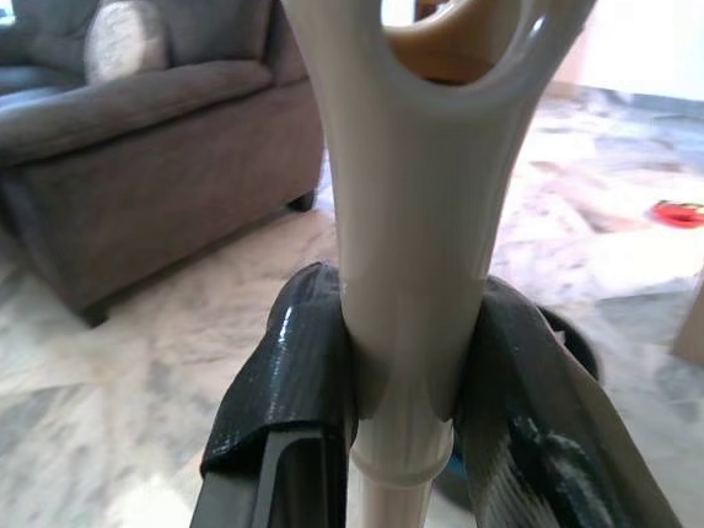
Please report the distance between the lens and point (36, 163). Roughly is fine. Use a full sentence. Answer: The range from the camera to point (36, 163) is 911mm.
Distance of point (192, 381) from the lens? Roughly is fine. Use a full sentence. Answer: The estimated depth of point (192, 381) from the camera is 1031mm.
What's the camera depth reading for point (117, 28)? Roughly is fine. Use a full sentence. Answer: Point (117, 28) has a depth from the camera of 1202mm.
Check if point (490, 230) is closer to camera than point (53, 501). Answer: yep
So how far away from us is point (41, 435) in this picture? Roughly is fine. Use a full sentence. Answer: The estimated depth of point (41, 435) from the camera is 945mm.
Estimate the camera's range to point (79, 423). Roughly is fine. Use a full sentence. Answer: Along the camera's viewing axis, point (79, 423) is 961mm out.
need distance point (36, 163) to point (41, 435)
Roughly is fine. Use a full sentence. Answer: Point (36, 163) and point (41, 435) sit about 503mm from each other.
